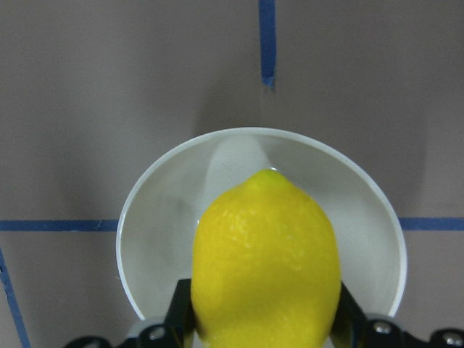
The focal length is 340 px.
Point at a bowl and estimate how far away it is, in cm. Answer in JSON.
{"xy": [167, 202], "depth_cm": 21.1}
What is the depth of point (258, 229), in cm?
12.6
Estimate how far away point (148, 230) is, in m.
0.20
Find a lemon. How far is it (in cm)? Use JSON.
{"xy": [266, 268], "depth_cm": 12.3}
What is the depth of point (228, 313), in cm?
12.4
